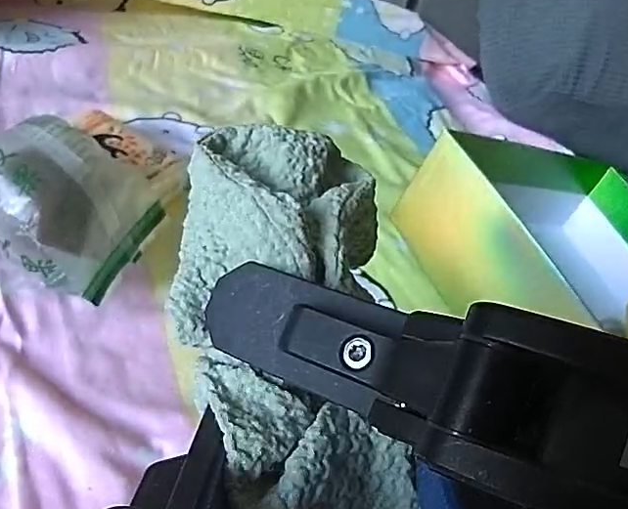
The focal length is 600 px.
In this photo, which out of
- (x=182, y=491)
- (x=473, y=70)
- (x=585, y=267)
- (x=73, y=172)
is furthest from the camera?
(x=473, y=70)

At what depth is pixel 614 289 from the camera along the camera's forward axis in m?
0.425

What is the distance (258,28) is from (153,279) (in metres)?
0.358

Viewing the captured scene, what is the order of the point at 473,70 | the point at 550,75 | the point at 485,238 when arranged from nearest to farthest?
the point at 485,238 < the point at 550,75 < the point at 473,70

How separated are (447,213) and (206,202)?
0.735 ft

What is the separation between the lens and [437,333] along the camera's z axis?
0.246 feet

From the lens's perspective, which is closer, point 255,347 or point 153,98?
point 255,347

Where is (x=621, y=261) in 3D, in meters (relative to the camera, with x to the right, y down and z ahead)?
(0.235, 0.005, 0.420)

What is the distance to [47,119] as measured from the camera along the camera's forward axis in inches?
9.56

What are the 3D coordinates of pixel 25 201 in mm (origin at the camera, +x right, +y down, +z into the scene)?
(-114, -21, 219)

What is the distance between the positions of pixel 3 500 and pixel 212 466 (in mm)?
132

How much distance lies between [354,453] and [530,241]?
203 mm

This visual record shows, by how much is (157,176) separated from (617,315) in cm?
33.4

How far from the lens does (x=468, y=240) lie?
0.310 m

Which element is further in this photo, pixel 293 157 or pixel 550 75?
pixel 550 75

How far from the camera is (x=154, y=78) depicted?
1.345ft

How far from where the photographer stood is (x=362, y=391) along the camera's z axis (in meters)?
0.079

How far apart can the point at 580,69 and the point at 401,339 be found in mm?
561

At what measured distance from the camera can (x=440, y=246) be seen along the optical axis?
1.078ft

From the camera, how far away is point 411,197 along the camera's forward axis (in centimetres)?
34.6

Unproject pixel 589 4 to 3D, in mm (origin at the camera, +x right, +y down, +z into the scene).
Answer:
(274, -252, 522)

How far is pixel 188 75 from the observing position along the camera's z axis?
1.403 ft

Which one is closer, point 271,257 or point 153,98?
point 271,257
